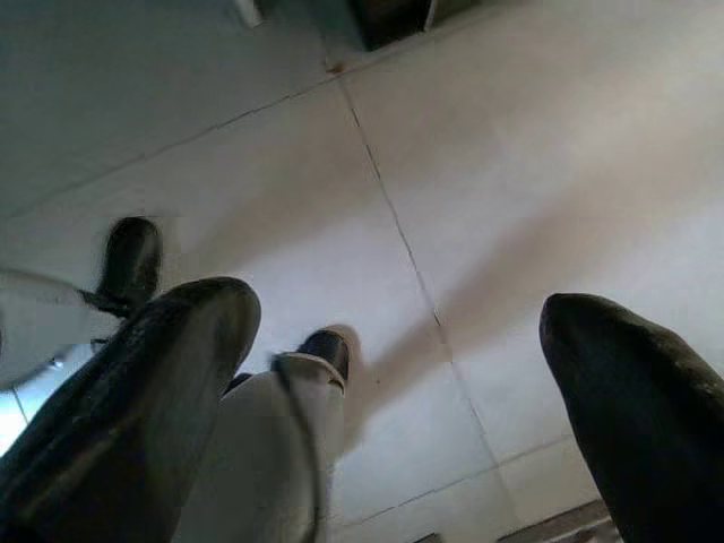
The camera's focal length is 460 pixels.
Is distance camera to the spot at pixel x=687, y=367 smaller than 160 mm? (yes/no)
Yes.
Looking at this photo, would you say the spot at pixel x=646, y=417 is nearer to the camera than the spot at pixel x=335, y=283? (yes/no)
Yes.
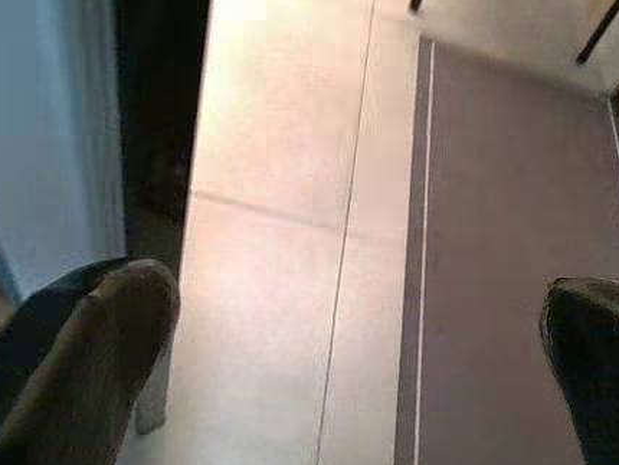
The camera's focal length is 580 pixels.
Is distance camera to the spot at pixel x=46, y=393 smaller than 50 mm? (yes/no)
No.
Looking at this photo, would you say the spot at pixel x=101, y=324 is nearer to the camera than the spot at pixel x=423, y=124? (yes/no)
Yes.
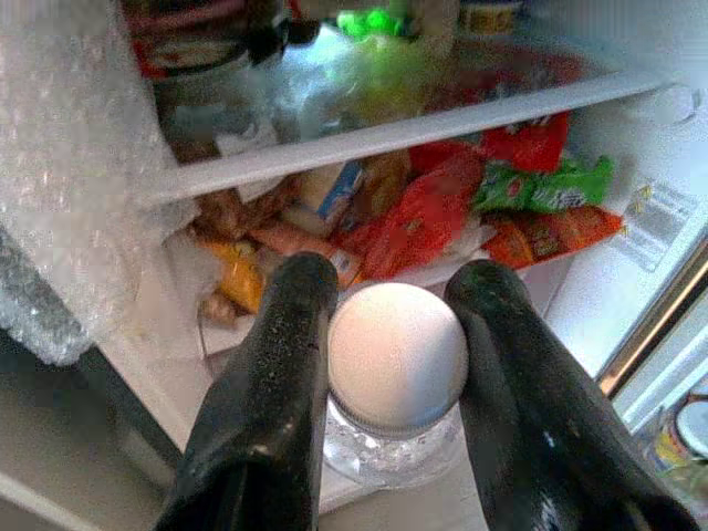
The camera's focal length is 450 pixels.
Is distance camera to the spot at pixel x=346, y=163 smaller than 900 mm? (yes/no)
Yes.
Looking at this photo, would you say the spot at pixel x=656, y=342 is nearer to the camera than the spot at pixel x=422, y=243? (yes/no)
No.
